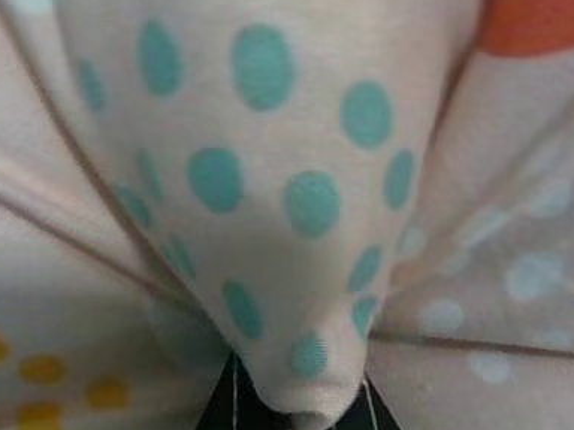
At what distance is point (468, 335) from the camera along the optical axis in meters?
0.084

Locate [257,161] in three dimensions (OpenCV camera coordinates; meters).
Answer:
(-0.003, -0.005, 0.062)

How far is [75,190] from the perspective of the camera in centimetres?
7.5

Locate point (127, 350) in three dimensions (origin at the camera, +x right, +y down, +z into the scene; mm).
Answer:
(-23, 19, 85)

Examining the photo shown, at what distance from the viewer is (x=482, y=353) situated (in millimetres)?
85

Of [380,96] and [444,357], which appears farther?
[444,357]

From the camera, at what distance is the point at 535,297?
0.260 feet

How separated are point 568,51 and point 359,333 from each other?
39 mm

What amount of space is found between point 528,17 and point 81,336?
0.217 feet

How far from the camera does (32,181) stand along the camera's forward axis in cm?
7.3

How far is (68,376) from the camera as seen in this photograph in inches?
3.30

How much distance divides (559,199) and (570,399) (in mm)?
29

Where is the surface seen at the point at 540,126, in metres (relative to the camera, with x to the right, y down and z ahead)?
(0.028, -0.010, 0.069)

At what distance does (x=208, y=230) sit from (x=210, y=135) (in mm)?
12

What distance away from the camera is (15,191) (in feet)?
0.239

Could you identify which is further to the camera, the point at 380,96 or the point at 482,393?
the point at 482,393

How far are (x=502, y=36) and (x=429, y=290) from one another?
33 mm

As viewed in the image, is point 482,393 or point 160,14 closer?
point 160,14

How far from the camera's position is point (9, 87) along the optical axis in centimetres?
7.2

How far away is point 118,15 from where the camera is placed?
0.064 m
